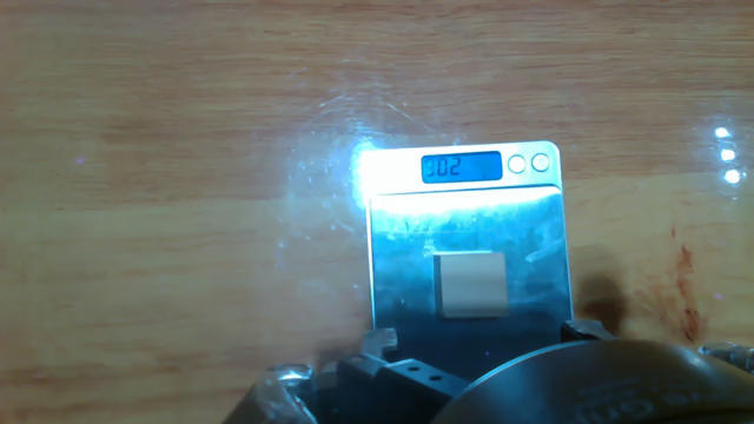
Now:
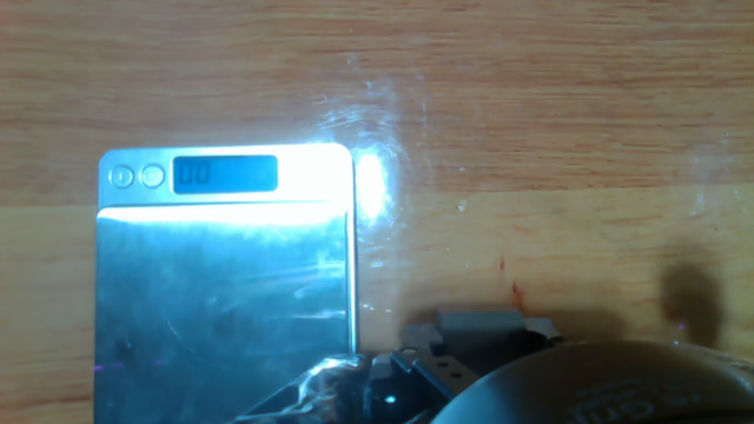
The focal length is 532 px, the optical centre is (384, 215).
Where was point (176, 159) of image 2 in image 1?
[423, 157]
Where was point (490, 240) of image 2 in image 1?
[663, 212]
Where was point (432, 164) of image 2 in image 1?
[615, 154]
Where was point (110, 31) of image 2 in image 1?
[354, 56]
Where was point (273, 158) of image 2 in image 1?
[498, 153]
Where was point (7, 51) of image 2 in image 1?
[270, 73]
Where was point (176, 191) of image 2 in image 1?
[425, 182]
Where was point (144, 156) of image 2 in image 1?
[398, 155]
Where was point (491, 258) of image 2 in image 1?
[665, 226]
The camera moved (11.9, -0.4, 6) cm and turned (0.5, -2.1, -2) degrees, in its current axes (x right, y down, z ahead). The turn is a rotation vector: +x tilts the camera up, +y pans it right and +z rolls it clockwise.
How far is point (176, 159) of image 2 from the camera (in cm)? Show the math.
In image 1: (423, 157)
Lens distortion: small
With the camera's turn undone = (423, 157) rotated by (-0.5, 2.1, 2) degrees = (445, 163)
Shift in x = 445 − 176 = 269 px
Pixels from centre = 445 − 384 = 61 px
Depth = (focal length × move right − pixels from centre × move ahead) / shift = (532 × 11.9 − 61 × 6) / 269 = (6330.8 − 366) / 269 = 5964.8 / 269 = 22.2 cm
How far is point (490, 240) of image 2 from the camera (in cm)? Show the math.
In image 1: (663, 212)
Lens distortion: small
With the camera's turn undone = (663, 212) rotated by (-0.5, 2.1, 2) degrees = (688, 227)
Shift in x = 688 − 490 = 198 px
Pixels from centre = 688 − 384 = 304 px
Depth = (focal length × move right − pixels from centre × move ahead) / shift = (532 × 11.9 − 304 × 6) / 198 = (6330.8 − 1824) / 198 = 4506.8 / 198 = 22.8 cm
